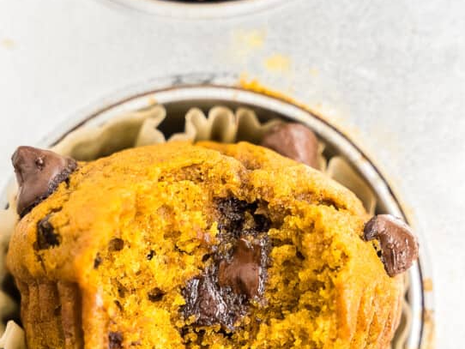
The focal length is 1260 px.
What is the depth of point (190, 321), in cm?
19.7
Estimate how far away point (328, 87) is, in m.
0.24
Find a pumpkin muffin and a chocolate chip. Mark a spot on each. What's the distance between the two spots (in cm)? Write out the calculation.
Pumpkin muffin: pixel (202, 303), depth ≈ 19.6 cm
Chocolate chip: pixel (39, 175), depth ≈ 20.6 cm
Offset in the image plane ≈ 3.4 cm
Depth offset = 20.6 - 19.6 = 1.0 cm
Distance = √(offset in the image plane² + depth offset²) = √(3.4² + 1.0²) = 3.5 cm
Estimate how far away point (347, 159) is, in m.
0.24
